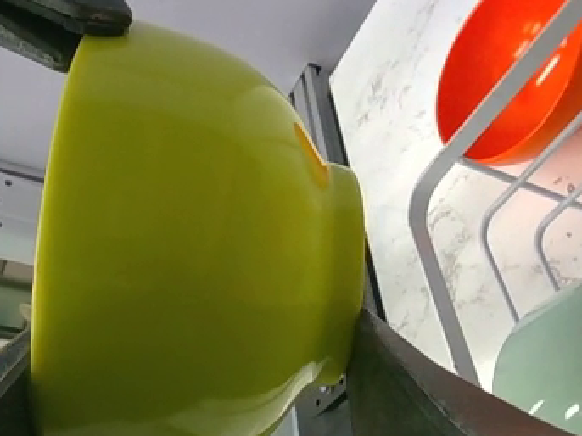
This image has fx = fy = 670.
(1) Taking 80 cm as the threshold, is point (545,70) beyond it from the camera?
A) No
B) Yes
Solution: A
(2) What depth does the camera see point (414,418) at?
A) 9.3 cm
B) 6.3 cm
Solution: A
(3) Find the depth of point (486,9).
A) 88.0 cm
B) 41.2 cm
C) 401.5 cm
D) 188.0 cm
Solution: B
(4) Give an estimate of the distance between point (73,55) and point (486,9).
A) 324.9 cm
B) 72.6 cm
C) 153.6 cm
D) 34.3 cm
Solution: D
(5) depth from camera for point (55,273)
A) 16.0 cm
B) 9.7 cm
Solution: B
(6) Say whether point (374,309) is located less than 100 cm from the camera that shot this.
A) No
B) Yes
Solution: B
